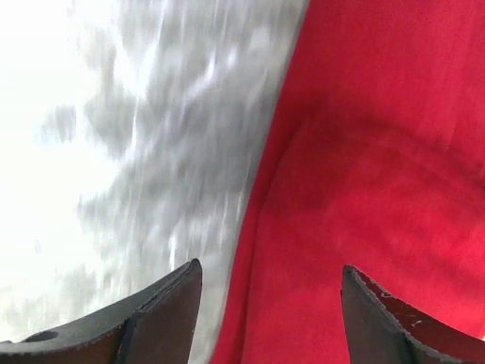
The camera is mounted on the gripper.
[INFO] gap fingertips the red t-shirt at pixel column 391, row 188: 4 in.
